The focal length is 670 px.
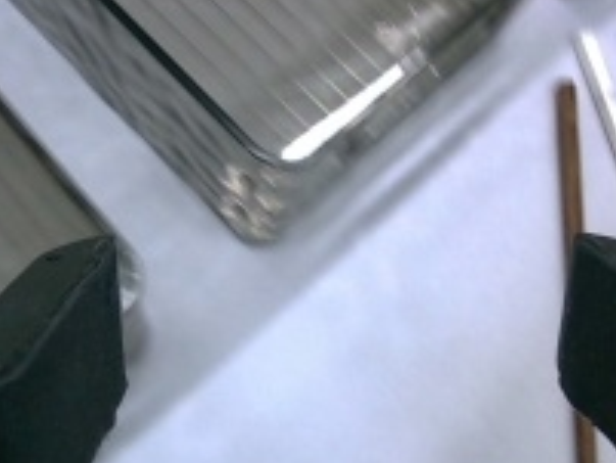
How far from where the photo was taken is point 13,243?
0.747ft

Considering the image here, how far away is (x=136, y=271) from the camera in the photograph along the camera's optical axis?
233 mm

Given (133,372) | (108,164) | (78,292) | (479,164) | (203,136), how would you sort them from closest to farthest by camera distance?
(78,292)
(203,136)
(133,372)
(108,164)
(479,164)

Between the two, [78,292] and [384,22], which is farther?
[384,22]

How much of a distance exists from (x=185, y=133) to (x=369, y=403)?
4.38 inches

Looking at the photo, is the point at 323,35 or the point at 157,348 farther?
the point at 323,35

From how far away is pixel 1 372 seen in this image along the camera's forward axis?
65mm

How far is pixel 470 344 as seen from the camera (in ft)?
0.802

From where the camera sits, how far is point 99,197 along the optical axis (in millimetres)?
239

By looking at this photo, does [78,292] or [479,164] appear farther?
[479,164]

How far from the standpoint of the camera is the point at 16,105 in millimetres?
244

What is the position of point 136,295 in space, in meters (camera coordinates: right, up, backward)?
(-0.060, -0.022, -0.231)

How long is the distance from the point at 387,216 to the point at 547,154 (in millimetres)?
75

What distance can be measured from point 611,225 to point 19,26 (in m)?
0.246

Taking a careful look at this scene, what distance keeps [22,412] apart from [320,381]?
17.1 centimetres

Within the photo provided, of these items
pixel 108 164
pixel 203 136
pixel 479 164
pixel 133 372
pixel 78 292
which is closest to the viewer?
pixel 78 292

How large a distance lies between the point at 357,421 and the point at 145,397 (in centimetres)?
7.2

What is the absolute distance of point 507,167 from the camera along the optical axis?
27.0cm

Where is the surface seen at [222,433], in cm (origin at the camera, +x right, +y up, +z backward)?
(-2.9, -6.8, -22.1)

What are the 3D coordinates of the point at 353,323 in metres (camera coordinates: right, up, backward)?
(0.016, -0.033, -0.240)

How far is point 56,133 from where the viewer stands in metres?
0.244

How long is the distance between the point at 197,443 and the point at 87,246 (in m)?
0.143

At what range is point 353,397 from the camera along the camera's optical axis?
0.761 ft
